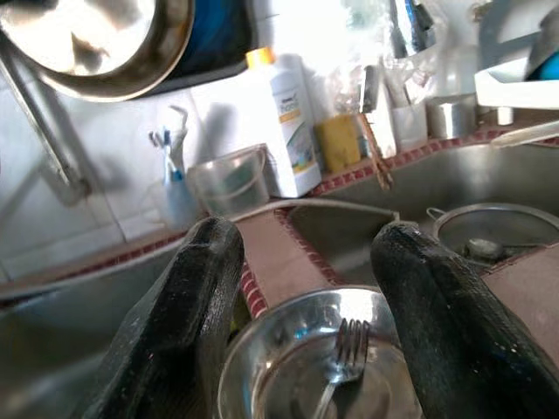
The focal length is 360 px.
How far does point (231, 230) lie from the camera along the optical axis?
3.89 inches

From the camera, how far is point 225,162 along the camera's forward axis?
500 millimetres

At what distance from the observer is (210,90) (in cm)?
58.0

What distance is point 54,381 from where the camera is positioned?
52.5cm

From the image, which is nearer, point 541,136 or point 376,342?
point 376,342

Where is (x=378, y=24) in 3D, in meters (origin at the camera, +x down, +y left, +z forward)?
(-0.266, -0.138, 0.494)

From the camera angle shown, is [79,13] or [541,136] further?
[541,136]

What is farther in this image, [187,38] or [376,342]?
[187,38]

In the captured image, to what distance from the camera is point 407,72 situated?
555 mm

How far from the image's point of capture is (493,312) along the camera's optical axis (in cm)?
6.2

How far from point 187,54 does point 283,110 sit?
16.2 centimetres

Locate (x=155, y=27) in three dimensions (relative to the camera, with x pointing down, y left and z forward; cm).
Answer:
(-24.0, 16.5, 45.4)

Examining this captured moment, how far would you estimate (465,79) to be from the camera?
624 mm

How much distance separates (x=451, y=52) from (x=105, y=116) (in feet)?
1.996

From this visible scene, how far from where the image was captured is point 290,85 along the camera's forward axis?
0.527 metres

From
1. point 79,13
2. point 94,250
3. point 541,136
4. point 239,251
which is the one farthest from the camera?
point 94,250

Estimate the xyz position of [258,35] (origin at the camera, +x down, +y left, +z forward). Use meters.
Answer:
(-0.291, 0.038, 0.578)

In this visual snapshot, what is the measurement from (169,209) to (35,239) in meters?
0.231

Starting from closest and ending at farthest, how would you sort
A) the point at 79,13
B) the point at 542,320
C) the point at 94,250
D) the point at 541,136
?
1. the point at 542,320
2. the point at 79,13
3. the point at 541,136
4. the point at 94,250

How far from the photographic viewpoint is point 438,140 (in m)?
0.653

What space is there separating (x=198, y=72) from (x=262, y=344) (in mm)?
436

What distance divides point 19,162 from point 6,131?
48 mm

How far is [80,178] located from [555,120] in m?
0.767
